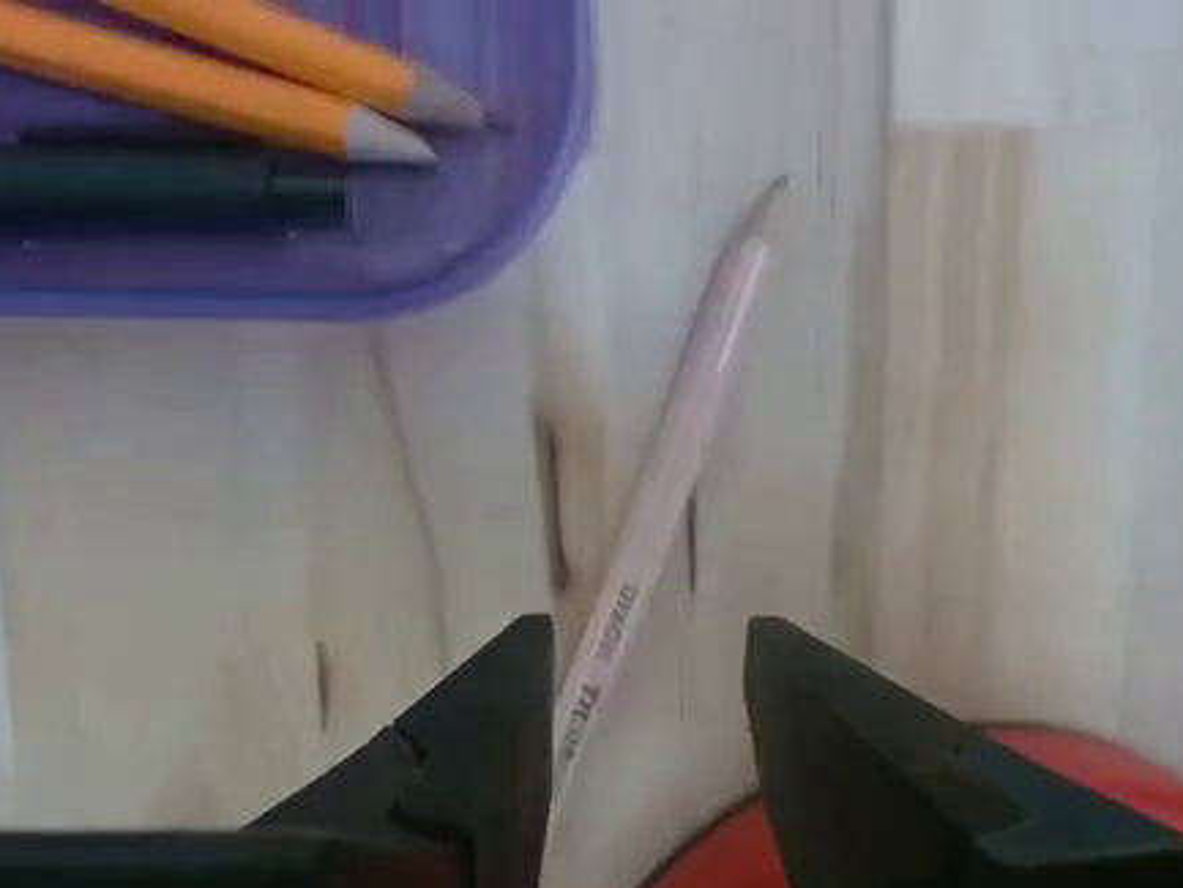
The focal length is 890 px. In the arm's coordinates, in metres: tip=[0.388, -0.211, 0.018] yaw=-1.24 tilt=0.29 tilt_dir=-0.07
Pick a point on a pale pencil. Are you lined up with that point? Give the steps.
Pale pencil: pixel (662, 493)
Where the gripper would land: (620, 601)
Error right in the picture ≈ 0.006 m
Error up in the picture ≈ 0.017 m
Picture right, in the arm's axes = (cos(yaw), sin(yaw)) = (cos(-1.24), sin(-1.24)) = (0.325, -0.946)
Picture up, in the arm's axes = (-sin(yaw), cos(yaw)) = (0.946, 0.325)
Move = error right * picture right + error up * picture up = 0.006 * (0.325, -0.946) + 0.017 * (0.946, 0.325) = (0.018, 0.000) m
Goal = tip + move = (0.388, -0.211) + (0.018, 0.000) = (0.406, -0.211) m
Distance to move = sqrt(0.018^2 + 0.000^2) = 0.018 m
Lined up (within 0.02 m)? 0.018 < 0.02, so yes
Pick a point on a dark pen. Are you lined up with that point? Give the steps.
Dark pen: pixel (75, 187)
Where the gripper would land: (620, 601)
Error right in the picture ≈ -0.073 m
Error up in the picture ≈ 0.057 m
Picture right, in the arm's axes = (cos(yaw), sin(yaw)) = (cos(-1.24), sin(-1.24)) = (0.325, -0.946)
Picture up, in the arm's axes = (-sin(yaw), cos(yaw)) = (0.946, 0.325)
Move = error right * picture right + error up * picture up = -0.073 * (0.325, -0.946) + 0.057 * (0.946, 0.325) = (0.030, 0.088) m
Goal = tip + move = (0.388, -0.211) + (0.030, 0.088) = (0.418, -0.123) m
Distance to move = sqrt(0.030^2 + 0.088^2) = 0.093 m
Lined up (within 0.02 m)? 0.093 >= 0.02, so no
